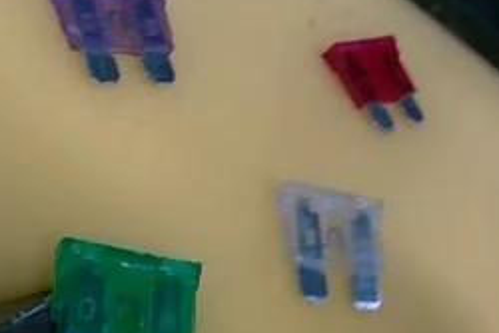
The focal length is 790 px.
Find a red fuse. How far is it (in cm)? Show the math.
Pixel: (366, 64)
Edge pixels: (355, 41), (392, 129)
Size in pixels = sqrt((392 - 355)**2 + (129 - 41)**2) = 95 px
Physical size ~ 1.8 cm
Distance = focal length * physical size / size in pixels = 790 * 1.8 / 95 = 15.0 cm
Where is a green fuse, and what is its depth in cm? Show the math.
Pixel: (122, 300)
Edge pixels: (53, 312), (192, 329)
Size in pixels = sqrt((192 - 53)**2 + (329 - 312)**2) = 140 px
Physical size ~ 1.8 cm
Distance = focal length * physical size / size in pixels = 790 * 1.8 / 140 = 10.2 cm
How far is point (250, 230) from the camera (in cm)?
11.9
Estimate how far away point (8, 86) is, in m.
0.11
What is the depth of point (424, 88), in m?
0.17
